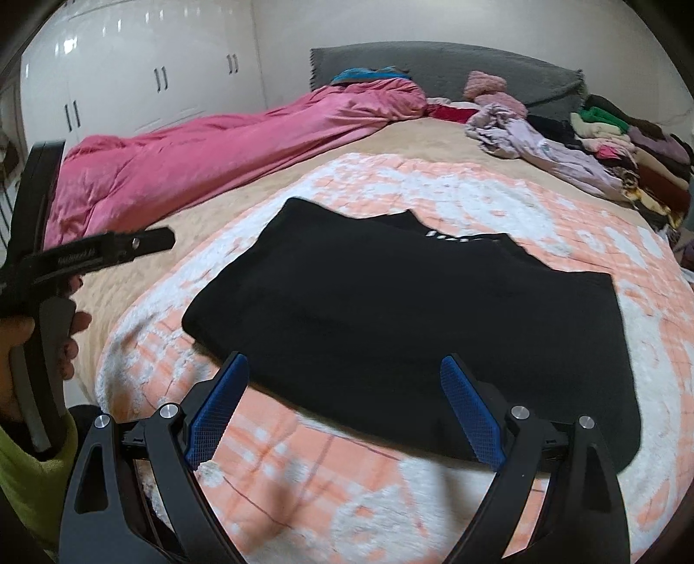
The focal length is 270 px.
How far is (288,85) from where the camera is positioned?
81.11 inches

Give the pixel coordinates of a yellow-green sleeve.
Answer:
[31, 468]

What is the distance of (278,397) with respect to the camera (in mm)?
179

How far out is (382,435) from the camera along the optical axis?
146mm

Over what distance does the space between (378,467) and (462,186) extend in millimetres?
472

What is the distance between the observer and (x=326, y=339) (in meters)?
0.201

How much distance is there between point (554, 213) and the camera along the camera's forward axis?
36.7 centimetres

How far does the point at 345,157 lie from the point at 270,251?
471mm

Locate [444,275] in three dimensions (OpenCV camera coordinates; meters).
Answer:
(0.096, -0.010, 0.247)

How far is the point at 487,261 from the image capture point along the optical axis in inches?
9.90

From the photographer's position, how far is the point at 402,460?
0.137 meters

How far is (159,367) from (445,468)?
0.255 metres

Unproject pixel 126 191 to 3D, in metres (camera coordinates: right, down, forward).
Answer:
(-0.511, -0.219, 0.433)

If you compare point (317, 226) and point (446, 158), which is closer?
point (317, 226)

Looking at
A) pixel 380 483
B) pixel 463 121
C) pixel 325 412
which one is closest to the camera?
pixel 380 483

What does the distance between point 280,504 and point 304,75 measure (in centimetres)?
280.5

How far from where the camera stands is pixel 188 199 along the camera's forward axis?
1.689 ft

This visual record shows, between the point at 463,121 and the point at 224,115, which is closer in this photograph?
the point at 224,115
